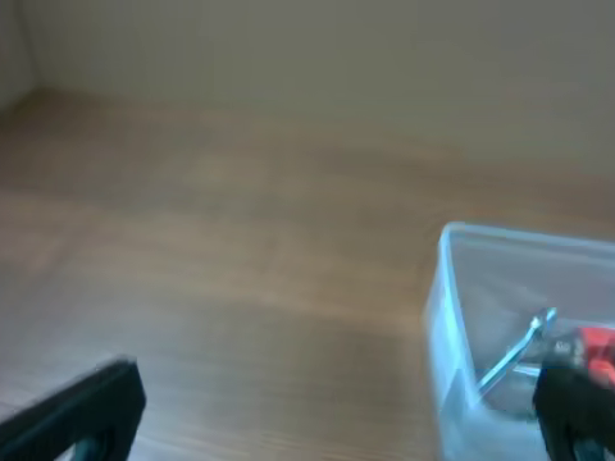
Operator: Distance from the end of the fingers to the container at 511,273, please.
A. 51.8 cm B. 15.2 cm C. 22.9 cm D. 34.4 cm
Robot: D
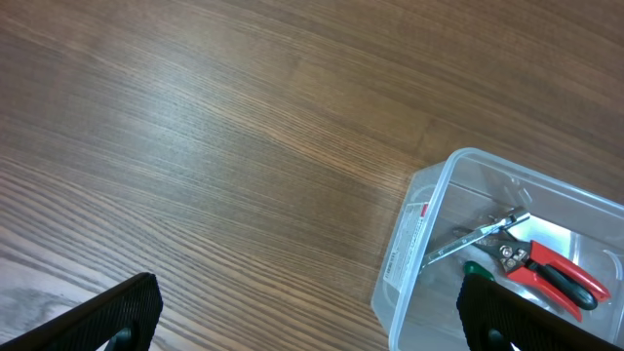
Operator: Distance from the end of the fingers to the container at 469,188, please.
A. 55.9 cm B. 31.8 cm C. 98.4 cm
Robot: B
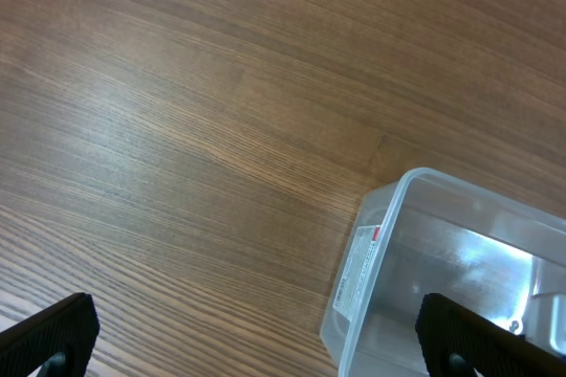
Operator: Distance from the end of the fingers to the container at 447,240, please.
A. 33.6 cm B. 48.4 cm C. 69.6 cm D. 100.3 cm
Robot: A
